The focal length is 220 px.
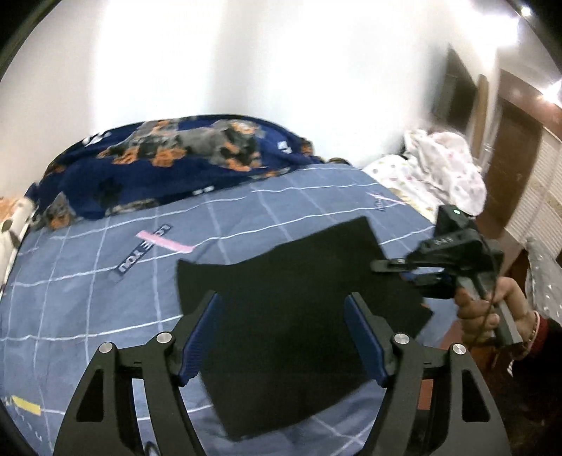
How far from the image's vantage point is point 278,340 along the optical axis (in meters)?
0.231

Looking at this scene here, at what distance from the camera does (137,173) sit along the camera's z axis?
38.1 cm

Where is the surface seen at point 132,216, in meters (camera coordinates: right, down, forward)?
(-0.327, -0.045, 0.388)

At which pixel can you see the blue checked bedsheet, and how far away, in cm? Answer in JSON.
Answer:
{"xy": [105, 309], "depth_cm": 22.7}

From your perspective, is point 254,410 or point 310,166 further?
point 310,166

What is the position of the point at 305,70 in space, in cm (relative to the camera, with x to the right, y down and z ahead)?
(8.1, -57.2, 57.5)

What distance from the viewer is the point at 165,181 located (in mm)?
418

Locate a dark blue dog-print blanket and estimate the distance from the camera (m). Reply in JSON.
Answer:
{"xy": [169, 165], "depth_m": 0.414}

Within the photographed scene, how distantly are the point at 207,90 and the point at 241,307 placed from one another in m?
0.587

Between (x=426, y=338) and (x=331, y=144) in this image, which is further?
(x=331, y=144)

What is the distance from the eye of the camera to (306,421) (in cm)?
16.8

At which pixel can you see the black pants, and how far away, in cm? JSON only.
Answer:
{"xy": [292, 302], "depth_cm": 27.2}

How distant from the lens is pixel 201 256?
0.340 meters

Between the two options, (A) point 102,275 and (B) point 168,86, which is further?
(B) point 168,86

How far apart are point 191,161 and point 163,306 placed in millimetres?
328

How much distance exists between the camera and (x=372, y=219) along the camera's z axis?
0.508 metres

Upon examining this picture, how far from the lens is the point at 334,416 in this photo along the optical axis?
0.173 m

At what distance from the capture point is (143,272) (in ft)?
0.968

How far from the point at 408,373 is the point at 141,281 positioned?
1.147 feet

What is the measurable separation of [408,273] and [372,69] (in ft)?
2.960
